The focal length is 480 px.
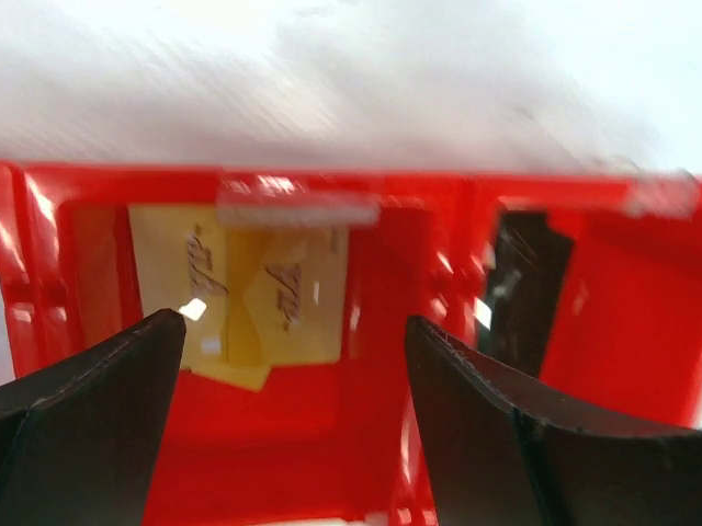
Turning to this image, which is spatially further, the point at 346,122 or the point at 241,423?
the point at 241,423

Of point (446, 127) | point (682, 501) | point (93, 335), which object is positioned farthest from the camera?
point (446, 127)

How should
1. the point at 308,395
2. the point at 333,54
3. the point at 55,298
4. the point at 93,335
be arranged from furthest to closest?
the point at 308,395 → the point at 333,54 → the point at 93,335 → the point at 55,298

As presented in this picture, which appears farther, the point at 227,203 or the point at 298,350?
the point at 298,350

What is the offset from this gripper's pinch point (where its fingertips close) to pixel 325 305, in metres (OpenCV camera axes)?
(0.006, 0.001, 0.077)

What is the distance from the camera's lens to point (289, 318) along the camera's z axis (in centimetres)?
22.4

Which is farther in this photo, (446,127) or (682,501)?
(446,127)

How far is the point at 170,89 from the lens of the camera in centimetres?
18.6

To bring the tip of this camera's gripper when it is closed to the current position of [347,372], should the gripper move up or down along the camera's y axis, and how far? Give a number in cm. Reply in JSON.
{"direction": "down", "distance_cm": 3.6}

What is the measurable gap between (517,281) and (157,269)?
180 mm

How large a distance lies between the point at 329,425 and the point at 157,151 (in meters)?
0.161

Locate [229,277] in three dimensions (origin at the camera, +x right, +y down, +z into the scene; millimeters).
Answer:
(-56, 7, 213)

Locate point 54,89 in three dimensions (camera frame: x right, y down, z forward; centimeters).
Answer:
(-11.6, -6.8, 17.5)

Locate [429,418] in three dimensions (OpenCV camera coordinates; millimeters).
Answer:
(19, 39, 120)

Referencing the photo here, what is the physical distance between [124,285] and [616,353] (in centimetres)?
23.8

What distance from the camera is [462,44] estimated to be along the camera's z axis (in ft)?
0.694

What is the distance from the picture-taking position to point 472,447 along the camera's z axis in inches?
3.56

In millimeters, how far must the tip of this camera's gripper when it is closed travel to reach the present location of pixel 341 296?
78

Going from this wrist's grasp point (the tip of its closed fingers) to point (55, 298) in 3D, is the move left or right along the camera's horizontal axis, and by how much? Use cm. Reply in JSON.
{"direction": "left", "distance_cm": 6.7}

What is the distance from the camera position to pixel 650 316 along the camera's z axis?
228 millimetres

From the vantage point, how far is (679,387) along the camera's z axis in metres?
0.215

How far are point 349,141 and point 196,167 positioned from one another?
0.222ft

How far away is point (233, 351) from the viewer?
22.4 cm

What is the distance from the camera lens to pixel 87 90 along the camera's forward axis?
0.584ft

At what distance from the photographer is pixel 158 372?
12.4 cm

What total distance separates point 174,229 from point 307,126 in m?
0.073

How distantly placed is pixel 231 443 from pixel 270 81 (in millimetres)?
177
